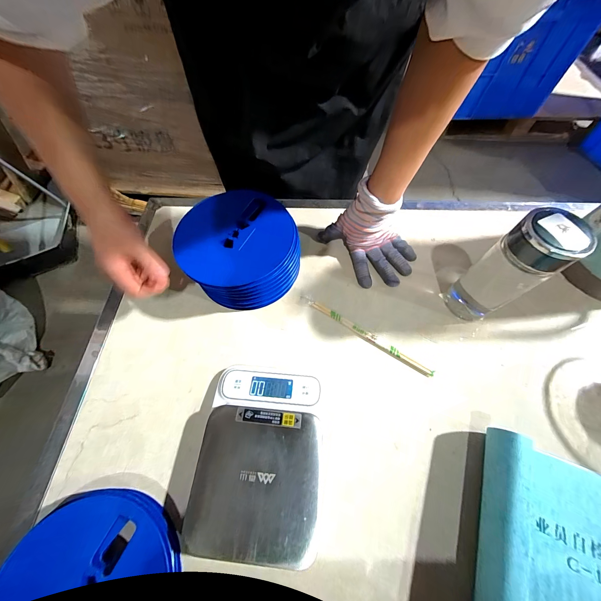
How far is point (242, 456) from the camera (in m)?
0.294
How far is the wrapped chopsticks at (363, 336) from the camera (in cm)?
38.7
